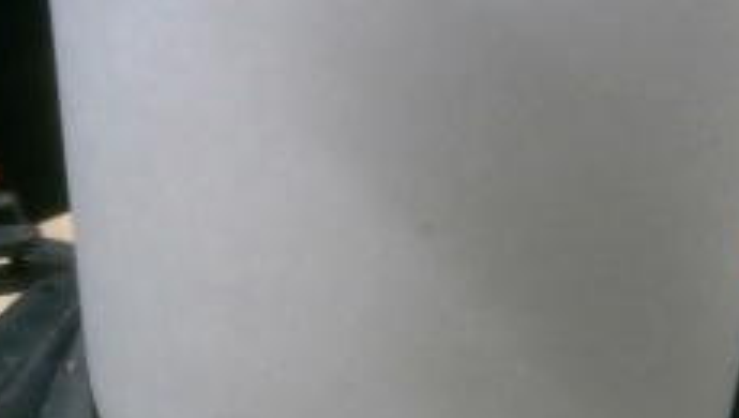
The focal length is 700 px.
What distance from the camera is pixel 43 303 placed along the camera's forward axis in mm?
82

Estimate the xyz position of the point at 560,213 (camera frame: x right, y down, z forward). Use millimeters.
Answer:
(13, 0, 49)

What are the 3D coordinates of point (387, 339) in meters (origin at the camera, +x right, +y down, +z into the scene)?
(0.001, 0.010, 0.051)

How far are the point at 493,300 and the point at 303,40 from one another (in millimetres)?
22

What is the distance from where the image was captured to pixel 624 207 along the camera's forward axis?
5.0 cm

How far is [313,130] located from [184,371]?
0.02 m

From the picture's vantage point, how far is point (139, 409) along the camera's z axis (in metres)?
0.06

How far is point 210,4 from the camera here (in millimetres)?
46

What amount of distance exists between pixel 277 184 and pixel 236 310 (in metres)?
0.01

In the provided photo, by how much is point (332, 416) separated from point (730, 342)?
0.04m

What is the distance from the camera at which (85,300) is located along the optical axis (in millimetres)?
67

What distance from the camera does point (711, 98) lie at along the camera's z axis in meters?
0.05

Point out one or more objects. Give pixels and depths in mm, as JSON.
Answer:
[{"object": "cup wall", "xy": [416, 268], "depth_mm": 49}]

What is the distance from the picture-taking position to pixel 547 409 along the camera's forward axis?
54 mm

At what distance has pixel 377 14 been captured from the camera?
0.04m
